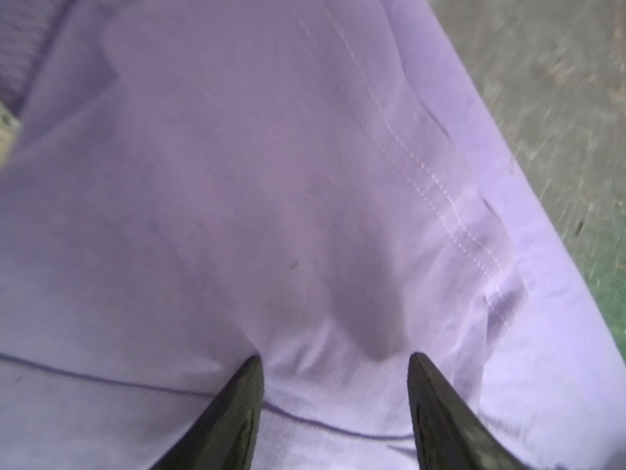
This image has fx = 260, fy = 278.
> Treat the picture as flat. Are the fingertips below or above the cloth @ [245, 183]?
Below
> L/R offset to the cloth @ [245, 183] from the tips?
Left by 2.9 cm
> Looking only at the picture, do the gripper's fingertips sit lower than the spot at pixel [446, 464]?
No
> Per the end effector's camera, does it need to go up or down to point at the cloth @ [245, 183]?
Up
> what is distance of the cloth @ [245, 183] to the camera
8.8 cm
